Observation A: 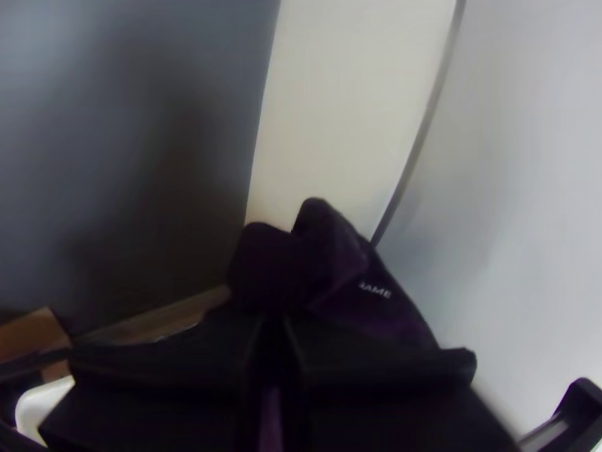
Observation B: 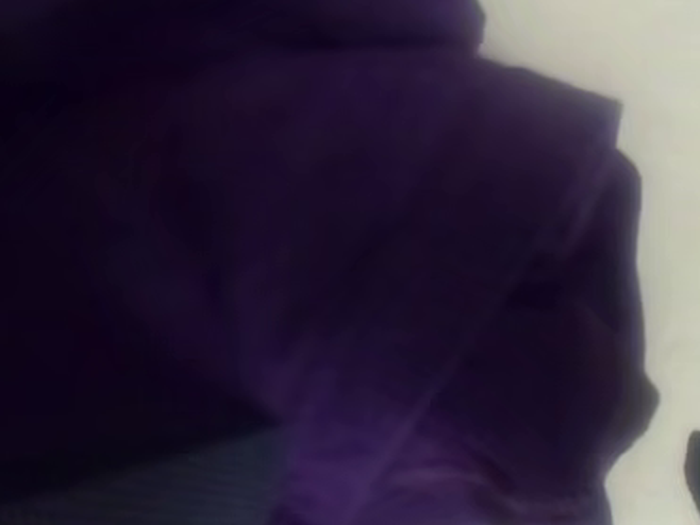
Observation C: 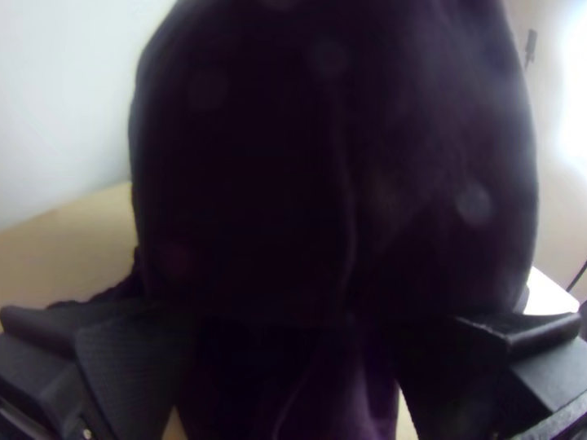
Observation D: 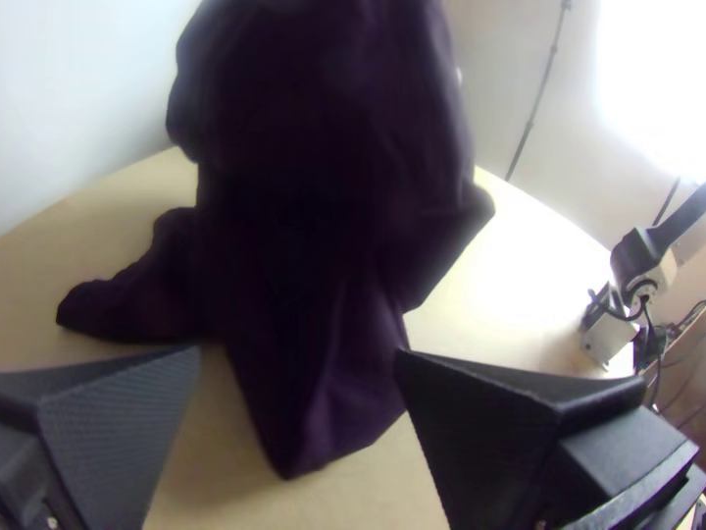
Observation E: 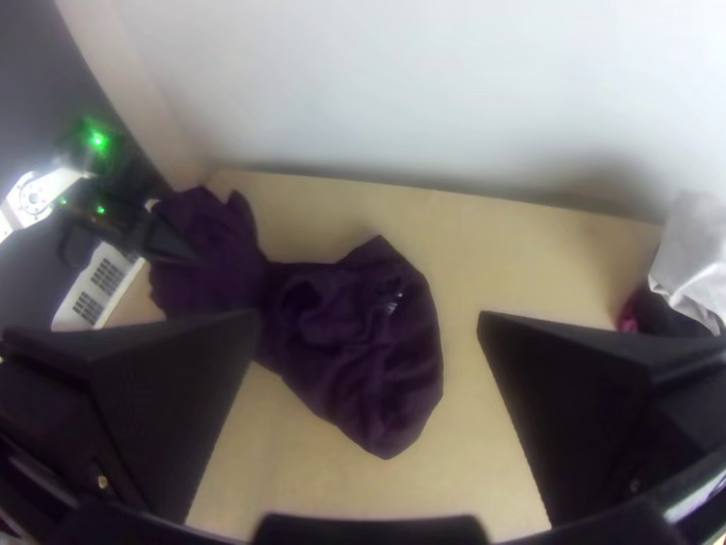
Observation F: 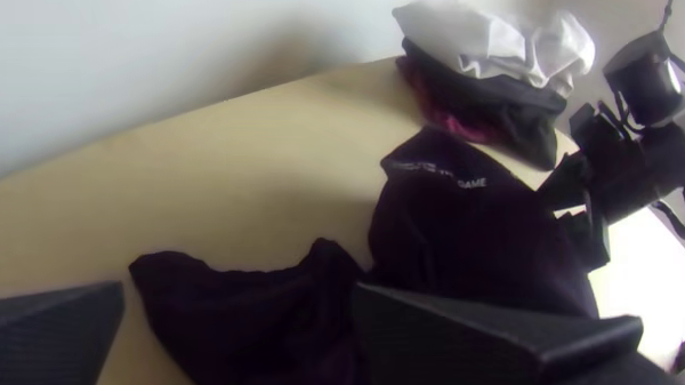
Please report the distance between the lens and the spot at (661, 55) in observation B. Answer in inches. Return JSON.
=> {"answer_in": 6.1}
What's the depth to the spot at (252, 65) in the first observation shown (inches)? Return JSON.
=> {"answer_in": 33.5}
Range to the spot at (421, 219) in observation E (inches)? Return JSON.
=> {"answer_in": 22.4}
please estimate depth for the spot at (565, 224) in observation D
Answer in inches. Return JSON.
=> {"answer_in": 21.6}
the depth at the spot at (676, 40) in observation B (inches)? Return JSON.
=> {"answer_in": 6.1}
